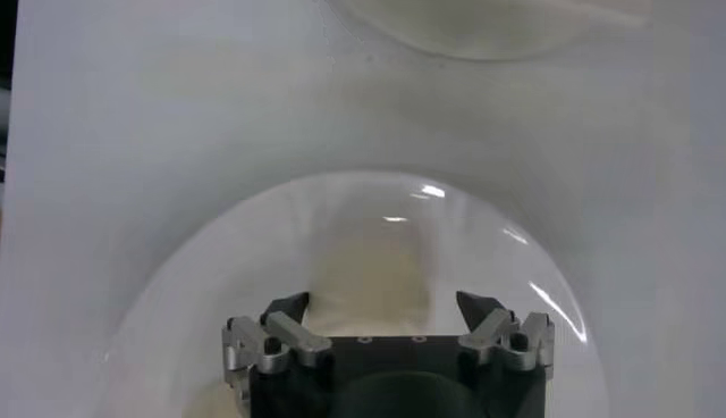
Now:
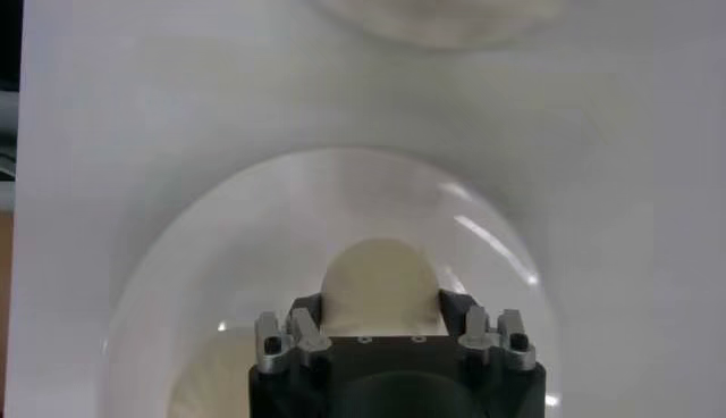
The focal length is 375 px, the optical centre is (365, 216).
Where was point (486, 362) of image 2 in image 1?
on the gripper
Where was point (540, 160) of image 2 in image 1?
[579, 186]
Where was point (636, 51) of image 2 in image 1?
[689, 67]
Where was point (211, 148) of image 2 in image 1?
[217, 164]
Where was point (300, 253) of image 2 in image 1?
[312, 285]
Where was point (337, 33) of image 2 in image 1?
[360, 39]
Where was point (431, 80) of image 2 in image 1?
[462, 94]
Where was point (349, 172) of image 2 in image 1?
[370, 196]
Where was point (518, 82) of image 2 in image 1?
[558, 98]
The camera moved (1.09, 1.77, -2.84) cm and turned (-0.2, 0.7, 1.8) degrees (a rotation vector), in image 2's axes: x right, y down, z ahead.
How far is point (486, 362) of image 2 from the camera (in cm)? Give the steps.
Same point in image 1: it moves with the camera, so can't triangulate
Estimated depth ~ 15.0 cm
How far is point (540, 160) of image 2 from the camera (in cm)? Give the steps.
Same point in image 1: (579, 186)
Lens distortion: small
Corrected for the turn = (579, 186) rotated by (0.2, -0.7, -1.8) degrees = (572, 178)
Parallax in x = 572 - 540 = 32 px
Pixels from centre = 572 - 365 = 207 px
Depth = (focal length * move right - pixels from centre * move ahead) / parallax = (375 * 1.09 - 207 * (-2.84)) / 32 = (408.75 - (-587.88)) / 32 = 996.63 / 32 = 31.1 cm
